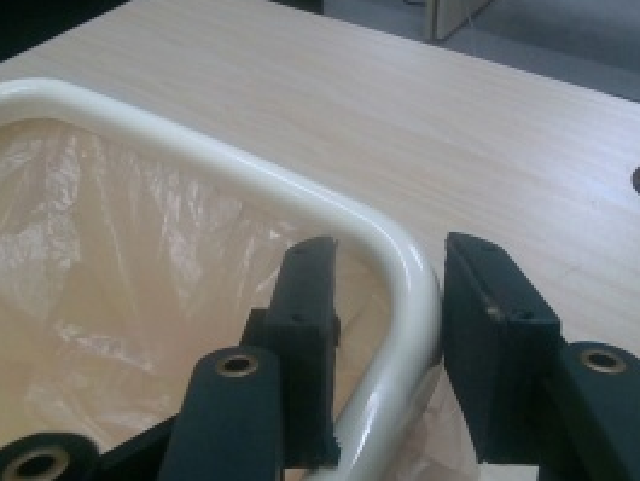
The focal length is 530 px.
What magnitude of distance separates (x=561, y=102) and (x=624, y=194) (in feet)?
0.338

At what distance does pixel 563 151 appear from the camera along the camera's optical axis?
352 mm

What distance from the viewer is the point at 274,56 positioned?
465 mm

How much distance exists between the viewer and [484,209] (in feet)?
1.053

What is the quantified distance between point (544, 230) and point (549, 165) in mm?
62

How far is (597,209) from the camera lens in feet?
1.028

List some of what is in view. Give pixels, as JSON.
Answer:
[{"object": "bag", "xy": [13, 276]}]

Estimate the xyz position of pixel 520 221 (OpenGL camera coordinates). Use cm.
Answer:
(12.1, 1.2, -31.2)

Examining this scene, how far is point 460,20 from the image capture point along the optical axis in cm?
178.4

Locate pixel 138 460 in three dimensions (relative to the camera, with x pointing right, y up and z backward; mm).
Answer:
(-21, -26, -63)

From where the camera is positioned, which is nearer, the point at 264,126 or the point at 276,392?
the point at 276,392

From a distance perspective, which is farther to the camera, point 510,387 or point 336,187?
point 336,187

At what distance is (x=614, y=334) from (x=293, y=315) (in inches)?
9.40

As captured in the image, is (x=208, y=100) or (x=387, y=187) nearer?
(x=387, y=187)

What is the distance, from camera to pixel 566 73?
1577 millimetres

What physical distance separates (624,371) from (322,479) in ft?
0.148

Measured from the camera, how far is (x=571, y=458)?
66 millimetres

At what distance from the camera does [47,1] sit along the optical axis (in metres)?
0.967
